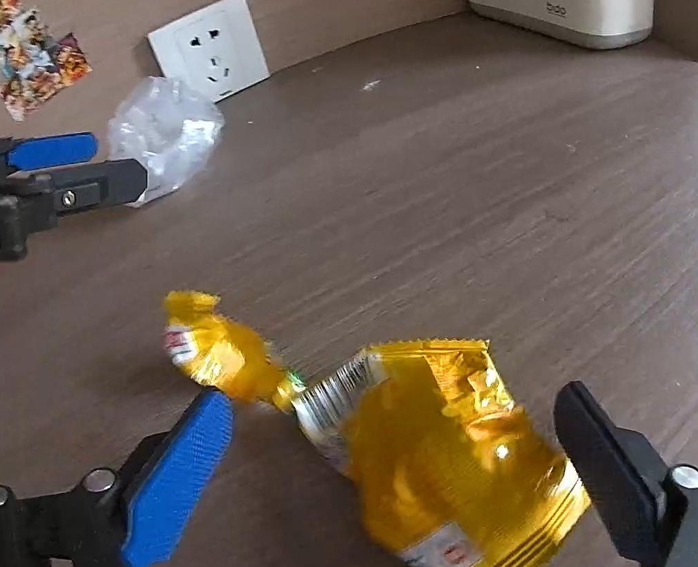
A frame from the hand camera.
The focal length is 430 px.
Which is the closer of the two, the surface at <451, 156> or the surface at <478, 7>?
the surface at <451, 156>
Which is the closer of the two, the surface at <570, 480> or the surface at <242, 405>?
the surface at <570, 480>
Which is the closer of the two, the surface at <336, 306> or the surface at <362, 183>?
the surface at <336, 306>
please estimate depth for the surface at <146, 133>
216 mm
